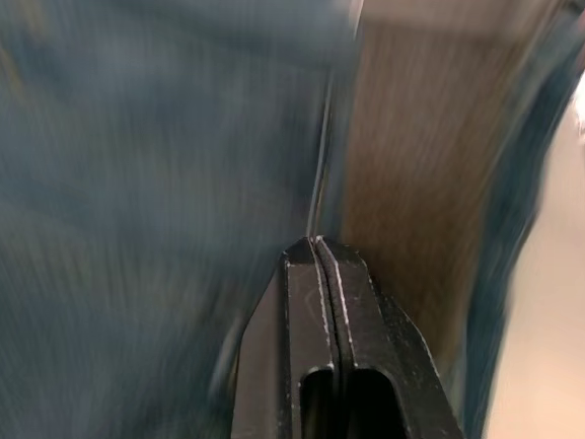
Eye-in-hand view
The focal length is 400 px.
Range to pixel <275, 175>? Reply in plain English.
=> The camera sees pixel <275, 175> at a depth of 4.2 in.
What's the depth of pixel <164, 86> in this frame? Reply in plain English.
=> The depth of pixel <164, 86> is 4.5 in.
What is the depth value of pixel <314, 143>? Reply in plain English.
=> The depth of pixel <314, 143> is 4.3 in.
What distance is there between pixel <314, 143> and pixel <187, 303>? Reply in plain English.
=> Going straight from pixel <314, 143> to pixel <187, 303> covers 2.1 in.
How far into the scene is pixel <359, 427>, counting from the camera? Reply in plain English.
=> In this image, the depth of pixel <359, 427> is roughly 2.4 in.
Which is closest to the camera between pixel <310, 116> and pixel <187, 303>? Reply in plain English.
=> In this photo, of pixel <310, 116> and pixel <187, 303>, the one closer to the camera is pixel <187, 303>.
